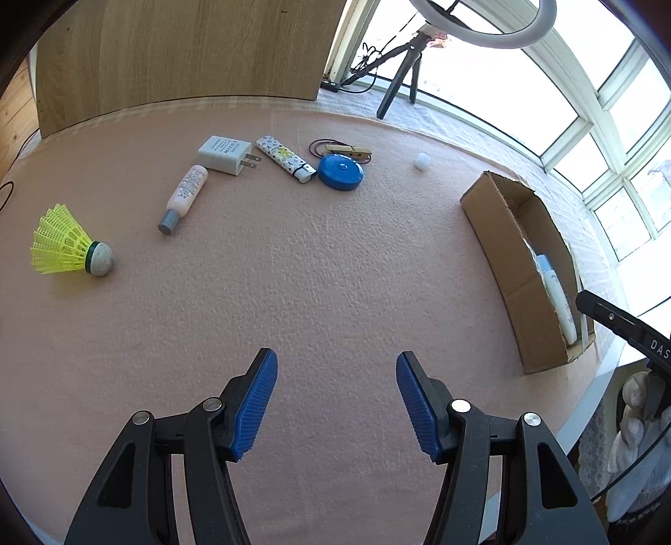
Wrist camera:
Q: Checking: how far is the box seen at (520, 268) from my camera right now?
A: 238 millimeters
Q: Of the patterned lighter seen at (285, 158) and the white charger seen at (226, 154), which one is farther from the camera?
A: the patterned lighter
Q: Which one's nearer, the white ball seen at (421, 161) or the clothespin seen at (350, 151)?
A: the clothespin
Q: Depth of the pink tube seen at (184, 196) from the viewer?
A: 182 millimeters
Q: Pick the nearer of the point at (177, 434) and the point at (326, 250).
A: the point at (177, 434)
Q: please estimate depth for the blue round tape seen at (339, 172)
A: 253 millimeters
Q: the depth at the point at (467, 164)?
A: 397 millimeters
